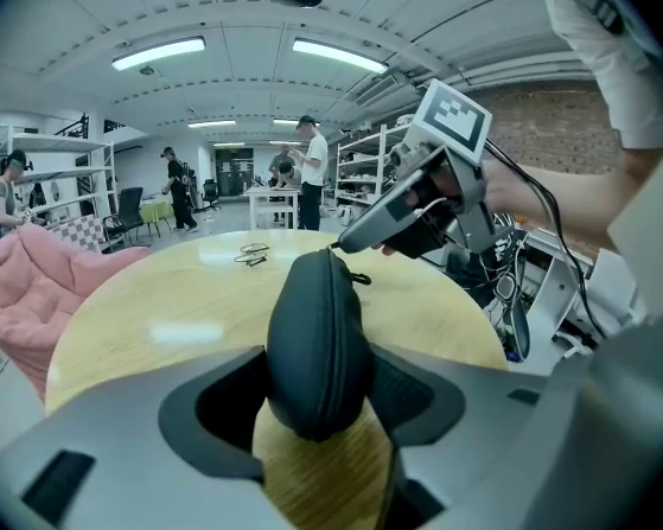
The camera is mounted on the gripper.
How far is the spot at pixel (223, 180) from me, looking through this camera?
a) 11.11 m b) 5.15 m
b)
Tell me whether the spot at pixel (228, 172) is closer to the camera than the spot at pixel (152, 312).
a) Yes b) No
b)
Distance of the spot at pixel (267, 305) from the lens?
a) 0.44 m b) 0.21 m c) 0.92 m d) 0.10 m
b)
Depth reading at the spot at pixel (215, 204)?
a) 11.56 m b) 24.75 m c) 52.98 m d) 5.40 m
d)
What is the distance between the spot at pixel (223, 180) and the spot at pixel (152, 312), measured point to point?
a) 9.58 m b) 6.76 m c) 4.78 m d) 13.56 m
b)
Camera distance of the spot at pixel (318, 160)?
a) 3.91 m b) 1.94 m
b)
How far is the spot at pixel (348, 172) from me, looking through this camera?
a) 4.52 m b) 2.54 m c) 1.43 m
a)
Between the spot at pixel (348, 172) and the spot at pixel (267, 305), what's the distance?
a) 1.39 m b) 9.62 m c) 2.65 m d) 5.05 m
d)
